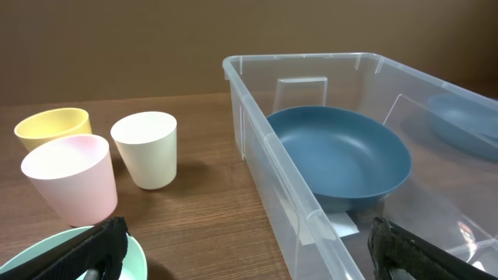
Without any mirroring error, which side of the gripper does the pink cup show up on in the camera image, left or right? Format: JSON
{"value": "left"}
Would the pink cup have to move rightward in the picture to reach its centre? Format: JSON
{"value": "yes"}
